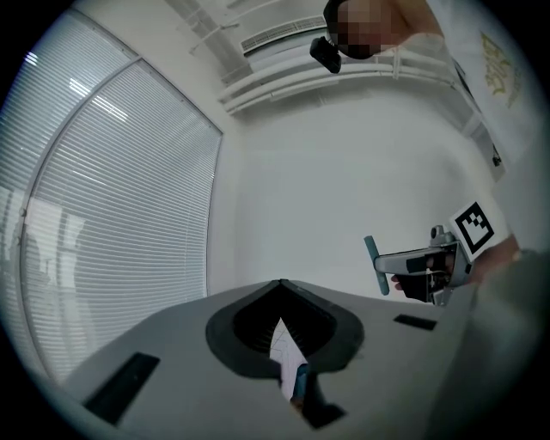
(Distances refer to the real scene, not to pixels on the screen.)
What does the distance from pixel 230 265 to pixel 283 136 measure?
1.370 metres

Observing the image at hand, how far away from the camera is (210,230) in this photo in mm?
929

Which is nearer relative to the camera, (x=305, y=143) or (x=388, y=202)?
(x=388, y=202)

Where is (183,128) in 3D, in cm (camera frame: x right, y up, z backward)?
(-69.8, 68.6, -73.9)

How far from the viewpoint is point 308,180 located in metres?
1.005

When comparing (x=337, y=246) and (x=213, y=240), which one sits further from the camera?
(x=213, y=240)

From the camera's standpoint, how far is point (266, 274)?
0.962m

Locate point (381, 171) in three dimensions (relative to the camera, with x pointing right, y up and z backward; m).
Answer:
(0.802, 0.363, -0.797)

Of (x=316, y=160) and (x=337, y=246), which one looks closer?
(x=337, y=246)

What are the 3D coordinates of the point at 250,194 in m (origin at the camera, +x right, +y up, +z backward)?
(-0.239, 0.230, -1.197)

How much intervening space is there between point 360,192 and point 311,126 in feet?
2.714

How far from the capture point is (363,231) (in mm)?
777

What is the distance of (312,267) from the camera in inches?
33.53

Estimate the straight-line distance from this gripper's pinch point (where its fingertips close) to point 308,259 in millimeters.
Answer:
830

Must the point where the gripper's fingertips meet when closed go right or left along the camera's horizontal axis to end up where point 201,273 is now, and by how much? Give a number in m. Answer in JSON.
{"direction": "left", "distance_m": 0.544}

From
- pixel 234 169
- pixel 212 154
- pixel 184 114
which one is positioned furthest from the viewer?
pixel 234 169

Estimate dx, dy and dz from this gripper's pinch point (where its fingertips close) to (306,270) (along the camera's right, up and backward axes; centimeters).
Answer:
(20.6, -30.7, -75.1)

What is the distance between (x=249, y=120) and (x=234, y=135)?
46.2cm

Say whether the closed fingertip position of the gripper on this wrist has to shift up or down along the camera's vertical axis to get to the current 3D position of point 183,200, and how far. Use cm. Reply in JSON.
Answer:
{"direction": "up", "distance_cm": 17.7}

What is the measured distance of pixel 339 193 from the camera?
35.10 inches

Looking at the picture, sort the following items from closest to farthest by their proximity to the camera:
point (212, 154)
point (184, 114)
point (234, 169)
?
point (184, 114), point (212, 154), point (234, 169)

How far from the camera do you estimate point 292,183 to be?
1.056m

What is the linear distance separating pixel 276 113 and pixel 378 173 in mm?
1375

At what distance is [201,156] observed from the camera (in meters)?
0.917

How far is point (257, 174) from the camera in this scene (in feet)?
4.016

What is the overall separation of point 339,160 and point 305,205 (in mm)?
477

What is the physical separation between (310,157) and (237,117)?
1.164m
